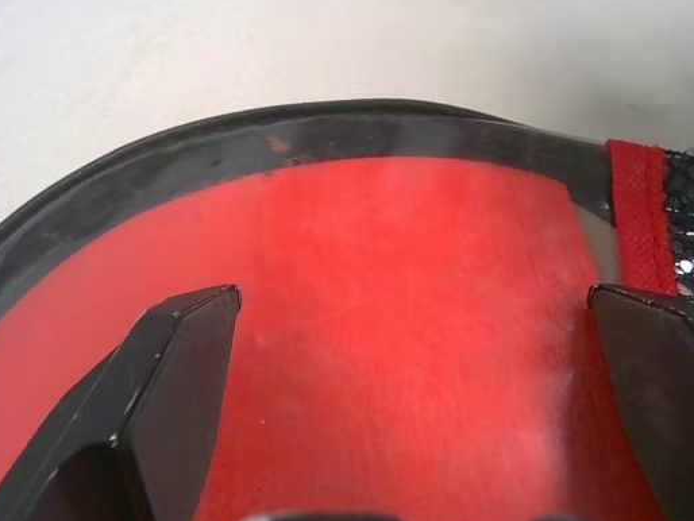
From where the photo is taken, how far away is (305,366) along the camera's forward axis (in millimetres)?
107

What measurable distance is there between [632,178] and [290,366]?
0.278 ft

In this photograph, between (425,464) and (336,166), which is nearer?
(425,464)

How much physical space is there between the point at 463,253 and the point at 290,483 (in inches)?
2.30

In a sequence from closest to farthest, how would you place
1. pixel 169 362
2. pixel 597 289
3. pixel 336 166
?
pixel 169 362 → pixel 597 289 → pixel 336 166

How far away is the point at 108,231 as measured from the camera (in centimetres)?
13.0

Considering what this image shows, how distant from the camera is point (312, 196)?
0.437 ft

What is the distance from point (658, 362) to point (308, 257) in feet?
0.236

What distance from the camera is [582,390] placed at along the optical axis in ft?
0.325

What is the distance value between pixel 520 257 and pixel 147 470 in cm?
8.2

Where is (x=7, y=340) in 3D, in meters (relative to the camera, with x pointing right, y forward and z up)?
(-0.073, 0.117, -0.017)

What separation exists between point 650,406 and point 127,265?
4.25 inches

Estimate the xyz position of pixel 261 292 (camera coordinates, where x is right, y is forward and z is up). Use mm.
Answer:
(-19, 117, -7)

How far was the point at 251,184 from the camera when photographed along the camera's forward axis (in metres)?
0.137

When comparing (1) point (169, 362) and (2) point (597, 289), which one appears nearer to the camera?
(1) point (169, 362)

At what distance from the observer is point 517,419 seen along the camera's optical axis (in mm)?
97

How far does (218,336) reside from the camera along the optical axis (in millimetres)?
91

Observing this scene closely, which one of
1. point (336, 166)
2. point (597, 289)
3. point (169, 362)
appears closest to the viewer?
point (169, 362)

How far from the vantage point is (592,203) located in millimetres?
117

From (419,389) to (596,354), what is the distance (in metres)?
0.037

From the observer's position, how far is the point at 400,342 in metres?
0.106

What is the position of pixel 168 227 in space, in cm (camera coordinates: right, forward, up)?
(-4.3, 13.1, 0.8)

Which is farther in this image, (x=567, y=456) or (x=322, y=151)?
(x=322, y=151)
